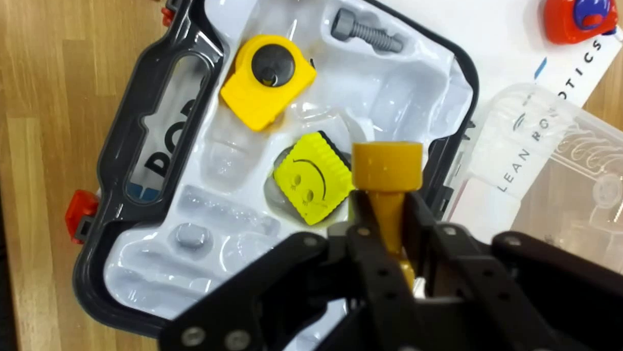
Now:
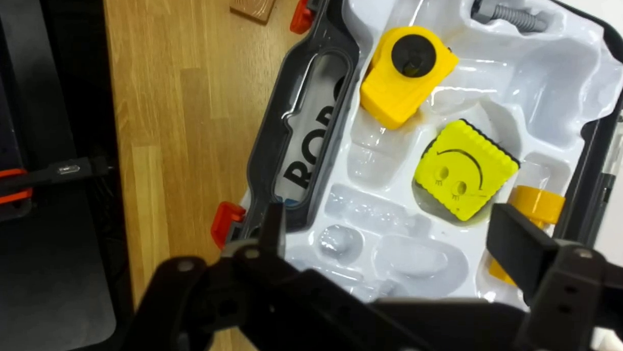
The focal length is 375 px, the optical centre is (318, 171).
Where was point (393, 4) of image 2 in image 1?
[256, 13]
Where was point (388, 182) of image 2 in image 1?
[240, 184]
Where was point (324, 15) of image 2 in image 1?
[187, 15]
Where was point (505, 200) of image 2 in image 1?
[349, 206]
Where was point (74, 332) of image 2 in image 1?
out of view
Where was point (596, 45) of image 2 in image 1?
[444, 70]
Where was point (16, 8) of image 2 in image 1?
out of view
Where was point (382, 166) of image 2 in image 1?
[239, 168]
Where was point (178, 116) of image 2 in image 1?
[59, 90]
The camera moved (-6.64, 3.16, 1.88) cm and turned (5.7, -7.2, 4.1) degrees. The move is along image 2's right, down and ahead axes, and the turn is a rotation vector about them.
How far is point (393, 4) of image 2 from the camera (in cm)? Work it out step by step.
Same point in image 1: (256, 13)
Lens distortion: small
Without the rotation = (256, 13) rotated by (-5.7, 7.2, -4.1) degrees = (296, 60)
Disparity in x = 296 - 393 = -97 px
Pixels from centre = 296 - 318 = -22 px
Depth = (focal length * move right - pixels from centre * move ahead) / disparity = (375 * (-6.64) - (-22) * 1.88) / (-97) = (-2490 - (-41.36)) / (-97) = -2448.64 / (-97) = 25.2 cm
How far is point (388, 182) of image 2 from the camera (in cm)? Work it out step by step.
Same point in image 1: (240, 184)
Lens distortion: small
Without the rotation = (240, 184) rotated by (-5.7, 7.2, -4.1) degrees = (290, 225)
Disparity in x = 290 - 388 = -98 px
Pixels from centre = 290 - 318 = -28 px
Depth = (focal length * move right - pixels from centre * move ahead) / disparity = (375 * (-6.64) - (-28) * 1.88) / (-98) = (-2490 - (-52.64)) / (-98) = -2437.36 / (-98) = 24.9 cm
